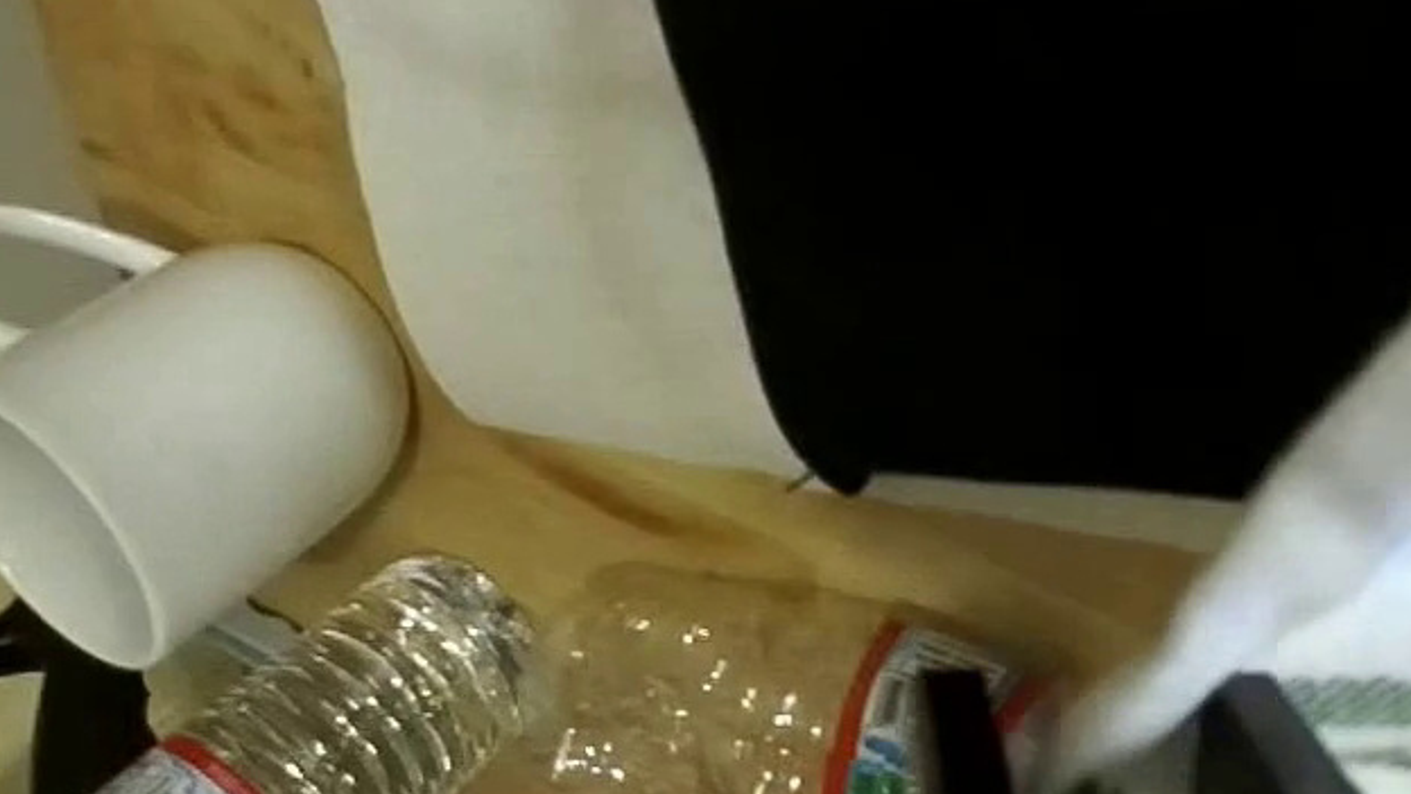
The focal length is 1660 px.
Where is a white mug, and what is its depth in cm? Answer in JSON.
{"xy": [163, 433], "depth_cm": 39.5}
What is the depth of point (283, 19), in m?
0.383
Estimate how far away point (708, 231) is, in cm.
33.9
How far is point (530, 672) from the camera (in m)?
0.476
